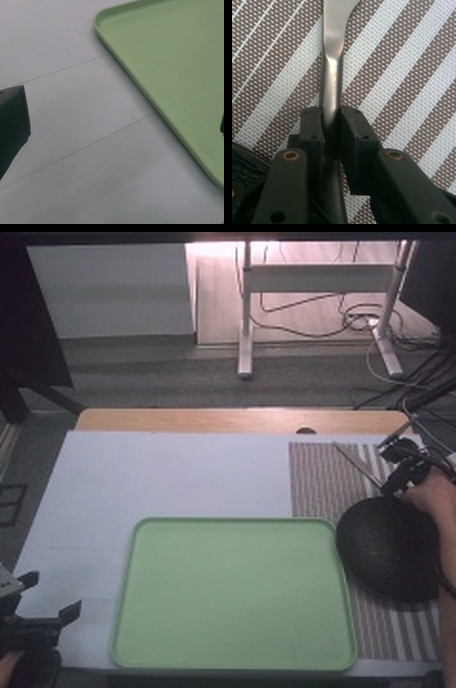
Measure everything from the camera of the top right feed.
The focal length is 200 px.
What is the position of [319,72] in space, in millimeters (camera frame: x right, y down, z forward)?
(-13, -20, 104)

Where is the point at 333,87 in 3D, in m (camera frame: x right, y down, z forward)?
(-0.005, -0.011, 0.090)

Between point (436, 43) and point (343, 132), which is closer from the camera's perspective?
point (343, 132)

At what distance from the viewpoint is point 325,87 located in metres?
0.090

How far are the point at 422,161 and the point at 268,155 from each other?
0.088m

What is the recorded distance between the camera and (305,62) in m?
0.107

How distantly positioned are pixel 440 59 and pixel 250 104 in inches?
4.26

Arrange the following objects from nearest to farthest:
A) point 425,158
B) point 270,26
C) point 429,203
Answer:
point 429,203 < point 270,26 < point 425,158

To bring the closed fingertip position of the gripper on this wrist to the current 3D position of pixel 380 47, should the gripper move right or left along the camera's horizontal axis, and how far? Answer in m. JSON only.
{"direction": "right", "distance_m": 0.029}

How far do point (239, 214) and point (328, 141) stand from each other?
49mm

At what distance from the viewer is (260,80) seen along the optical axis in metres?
0.103

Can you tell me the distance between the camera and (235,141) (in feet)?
0.335

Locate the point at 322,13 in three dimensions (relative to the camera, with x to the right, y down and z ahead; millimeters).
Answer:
(-11, -48, 98)

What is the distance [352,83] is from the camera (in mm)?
113

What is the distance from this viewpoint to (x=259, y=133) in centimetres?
10.5

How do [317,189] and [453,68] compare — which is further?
[453,68]

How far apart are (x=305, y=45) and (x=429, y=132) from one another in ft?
0.278

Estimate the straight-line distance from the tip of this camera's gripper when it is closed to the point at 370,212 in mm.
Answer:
53

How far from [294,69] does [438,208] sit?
8.6 centimetres

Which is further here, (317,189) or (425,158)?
(425,158)

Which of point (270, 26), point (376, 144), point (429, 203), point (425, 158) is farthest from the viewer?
point (425, 158)

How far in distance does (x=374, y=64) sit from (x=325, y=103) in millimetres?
41

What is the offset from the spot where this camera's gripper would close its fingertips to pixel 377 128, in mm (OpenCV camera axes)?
(27, 3, 5)

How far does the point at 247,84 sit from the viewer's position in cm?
10.2

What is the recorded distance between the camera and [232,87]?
3.97 inches

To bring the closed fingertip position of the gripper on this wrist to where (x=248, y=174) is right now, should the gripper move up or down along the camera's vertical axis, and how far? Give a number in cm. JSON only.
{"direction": "down", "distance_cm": 1.8}

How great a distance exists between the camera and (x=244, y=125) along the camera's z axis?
10.3 cm
